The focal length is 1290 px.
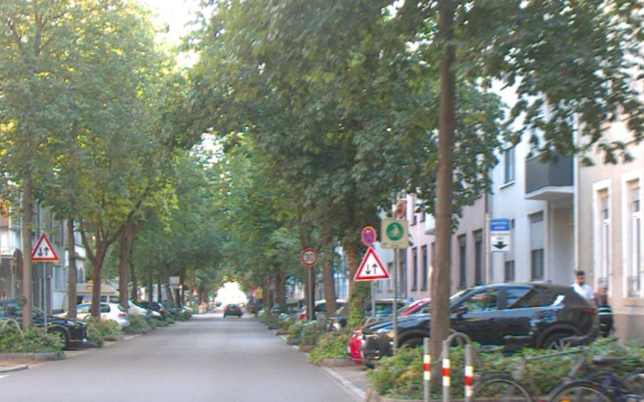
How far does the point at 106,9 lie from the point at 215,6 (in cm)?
1723

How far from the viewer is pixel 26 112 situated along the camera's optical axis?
34202 millimetres

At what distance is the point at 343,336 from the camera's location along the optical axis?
29150mm

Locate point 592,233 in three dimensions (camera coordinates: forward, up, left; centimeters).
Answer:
(3150, -76, -661)

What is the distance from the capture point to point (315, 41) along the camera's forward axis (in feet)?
54.5

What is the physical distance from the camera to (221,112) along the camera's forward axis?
3017 centimetres

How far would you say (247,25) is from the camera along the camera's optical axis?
1790 cm

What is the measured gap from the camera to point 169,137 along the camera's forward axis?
30155 mm

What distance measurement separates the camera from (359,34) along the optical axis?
19.2m

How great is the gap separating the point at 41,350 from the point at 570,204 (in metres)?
14.3

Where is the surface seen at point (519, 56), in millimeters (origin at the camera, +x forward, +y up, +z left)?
(14825, 1569, -2250)

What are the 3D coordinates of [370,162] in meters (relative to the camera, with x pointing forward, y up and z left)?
(28.60, 0.81, -1.06)

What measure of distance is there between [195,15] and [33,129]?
14.5m

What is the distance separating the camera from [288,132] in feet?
98.9

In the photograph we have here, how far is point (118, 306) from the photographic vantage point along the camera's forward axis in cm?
6214
